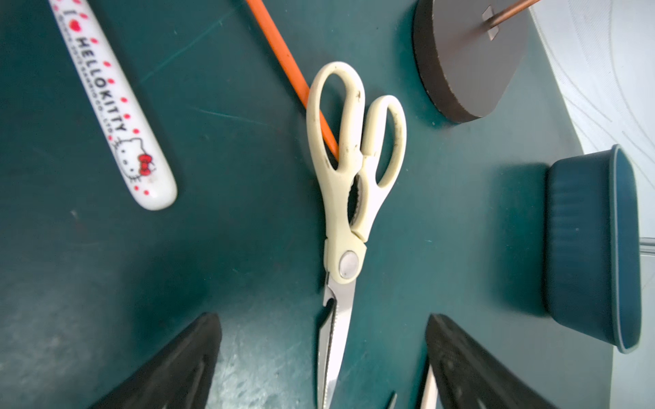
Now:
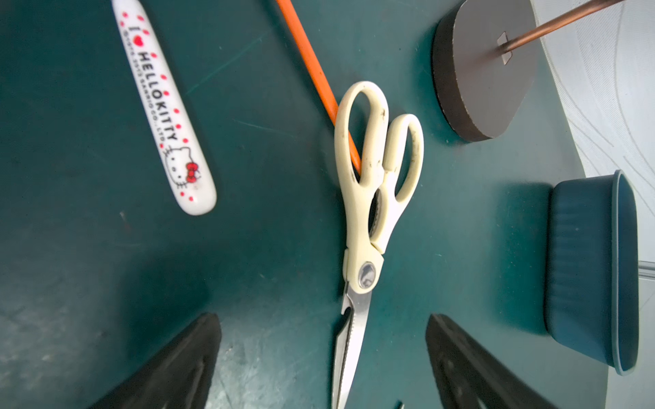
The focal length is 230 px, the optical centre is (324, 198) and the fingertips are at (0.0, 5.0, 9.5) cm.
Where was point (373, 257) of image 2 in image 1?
[354, 246]
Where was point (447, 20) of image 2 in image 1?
out of view
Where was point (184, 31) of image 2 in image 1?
[132, 16]
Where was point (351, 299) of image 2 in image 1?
[334, 290]
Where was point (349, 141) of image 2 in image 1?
[322, 126]
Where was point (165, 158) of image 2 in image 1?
[115, 150]
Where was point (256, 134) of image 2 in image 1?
[220, 122]
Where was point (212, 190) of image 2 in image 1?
[171, 183]
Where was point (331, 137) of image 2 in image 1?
[304, 123]
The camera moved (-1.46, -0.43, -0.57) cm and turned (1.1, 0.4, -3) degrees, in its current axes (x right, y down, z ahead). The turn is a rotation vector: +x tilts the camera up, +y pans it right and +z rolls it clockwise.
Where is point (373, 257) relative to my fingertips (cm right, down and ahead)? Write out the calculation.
In image 1: (354, 246)
Lens distortion: small
Corrected for the turn = (354, 246) rotated by (-1.1, -0.4, 3) degrees = (350, 252)
Parallax in x = 350 − 373 = -23 px
Pixels from centre = 350 − 324 = 26 px
Depth = (focal length × move right − pixels from centre × move ahead) ÷ parallax = (230 × (-1.46) − 26 × (-0.57)) ÷ (-23) = (-335.8 − (-14.82)) ÷ (-23) = -320.98 ÷ (-23) = 14.0 cm
Right of the camera ≈ 3.0 cm
Down from the camera ≈ 3.4 cm
Offset = (right, down, depth) − fingertips = (3.0, 3.4, 14.0) − (0.0, 5.0, 9.5) = (3.0, -1.6, 4.5) cm
Between the fingers? no
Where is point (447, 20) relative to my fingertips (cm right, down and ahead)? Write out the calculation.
In image 1: out of view, so can't triangulate
Depth by eye ≈ 19.3 cm
Right of the camera ≈ 10.4 cm
Down from the camera ≈ -14.1 cm
Offset = (right, down, depth) − fingertips = (10.4, -14.1, 19.3) − (0.0, 5.0, 9.5) = (10.4, -19.1, 9.8) cm
Between the fingers? no
